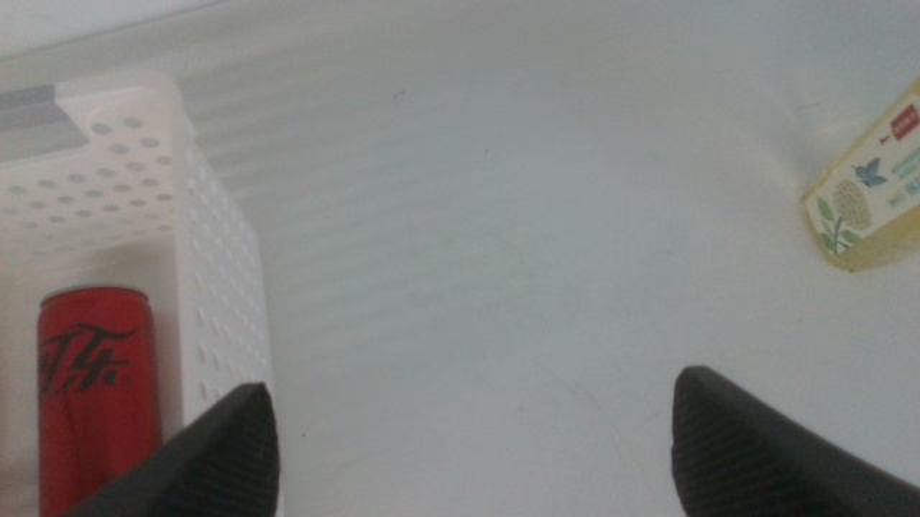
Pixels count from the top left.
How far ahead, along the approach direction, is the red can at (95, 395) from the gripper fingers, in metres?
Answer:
~0.169 m
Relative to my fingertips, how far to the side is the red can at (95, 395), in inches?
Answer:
left by 7.1 in
